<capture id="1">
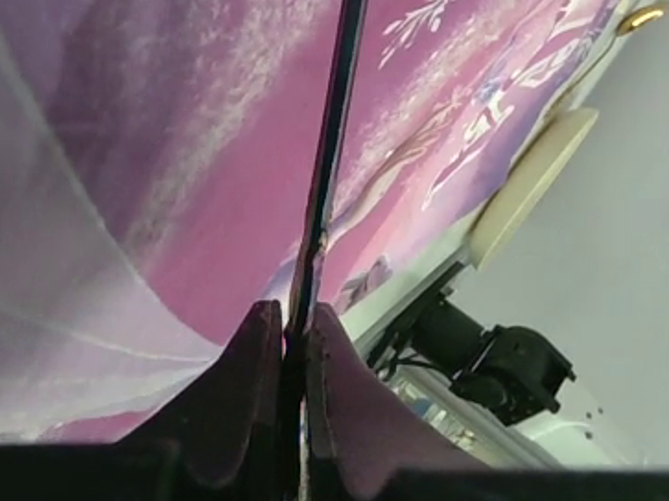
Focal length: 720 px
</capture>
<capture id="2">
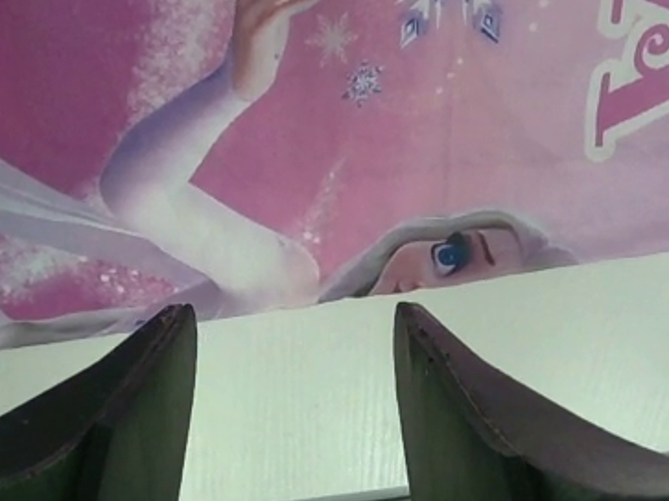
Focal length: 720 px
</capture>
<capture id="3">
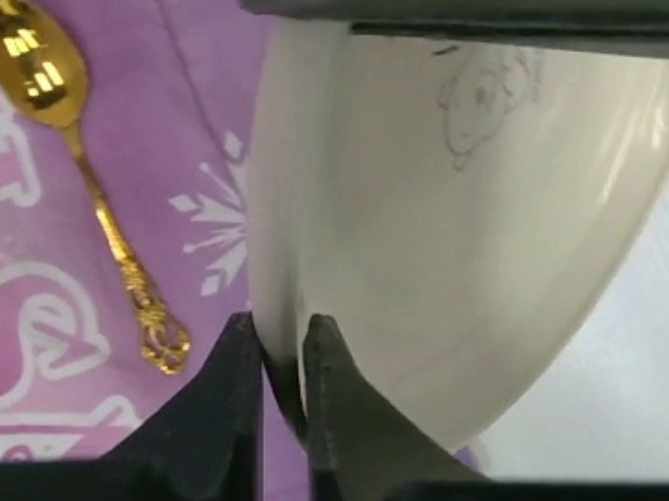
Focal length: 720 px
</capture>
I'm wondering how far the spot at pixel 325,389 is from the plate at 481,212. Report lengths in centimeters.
about 8.3 cm
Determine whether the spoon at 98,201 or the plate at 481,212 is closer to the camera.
the plate
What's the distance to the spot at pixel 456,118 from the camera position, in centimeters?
about 14.7 cm
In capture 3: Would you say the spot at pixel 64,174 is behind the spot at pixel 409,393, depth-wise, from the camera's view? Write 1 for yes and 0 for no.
1
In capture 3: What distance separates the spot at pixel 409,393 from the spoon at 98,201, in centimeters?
about 17.2 cm
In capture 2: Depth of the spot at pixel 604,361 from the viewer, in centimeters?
about 32.0 cm
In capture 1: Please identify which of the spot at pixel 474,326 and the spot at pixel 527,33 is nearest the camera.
the spot at pixel 527,33
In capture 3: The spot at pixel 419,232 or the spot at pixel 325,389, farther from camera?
the spot at pixel 419,232
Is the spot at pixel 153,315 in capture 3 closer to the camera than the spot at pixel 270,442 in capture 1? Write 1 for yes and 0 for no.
0
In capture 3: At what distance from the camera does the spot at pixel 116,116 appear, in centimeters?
about 28.9 cm
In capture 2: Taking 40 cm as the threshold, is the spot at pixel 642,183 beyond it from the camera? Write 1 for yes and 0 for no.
0
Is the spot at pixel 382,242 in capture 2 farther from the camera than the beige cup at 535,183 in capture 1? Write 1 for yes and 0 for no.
0
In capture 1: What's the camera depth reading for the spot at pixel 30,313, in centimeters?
about 11.8 cm
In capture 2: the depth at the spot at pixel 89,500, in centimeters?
about 7.5 cm
